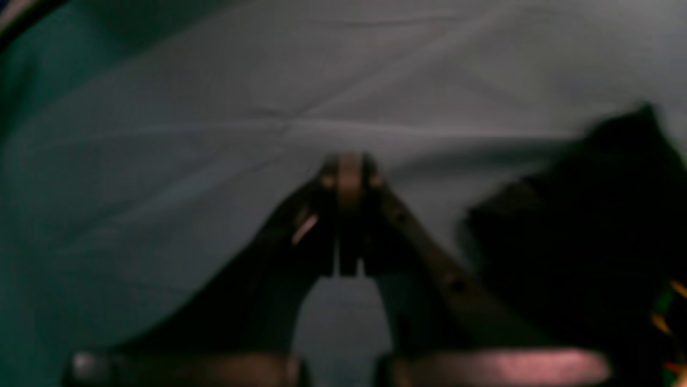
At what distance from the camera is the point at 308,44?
0.290 metres

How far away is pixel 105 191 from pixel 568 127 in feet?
1.406

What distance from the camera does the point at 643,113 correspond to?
0.277 metres

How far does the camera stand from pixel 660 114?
27.9cm

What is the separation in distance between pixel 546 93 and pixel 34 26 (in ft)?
1.714

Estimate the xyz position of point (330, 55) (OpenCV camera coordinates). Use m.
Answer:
(-0.019, -0.140, 0.288)

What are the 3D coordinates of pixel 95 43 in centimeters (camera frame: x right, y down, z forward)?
(-25.5, -15.3, 28.7)

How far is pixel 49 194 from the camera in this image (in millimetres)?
253

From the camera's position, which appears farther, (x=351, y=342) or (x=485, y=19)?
(x=485, y=19)

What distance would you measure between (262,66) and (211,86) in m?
0.053

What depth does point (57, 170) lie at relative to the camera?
25.9 centimetres

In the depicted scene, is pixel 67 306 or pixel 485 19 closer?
pixel 67 306

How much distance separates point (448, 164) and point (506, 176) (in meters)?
0.053

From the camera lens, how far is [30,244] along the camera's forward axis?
0.798ft

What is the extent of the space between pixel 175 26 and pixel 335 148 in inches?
8.25

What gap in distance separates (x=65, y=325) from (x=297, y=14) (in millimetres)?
345

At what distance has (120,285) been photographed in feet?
0.781

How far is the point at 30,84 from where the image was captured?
27.7 cm

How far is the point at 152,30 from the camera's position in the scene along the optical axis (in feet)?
0.955

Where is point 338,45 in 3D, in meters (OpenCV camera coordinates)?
(-0.011, -0.151, 0.290)
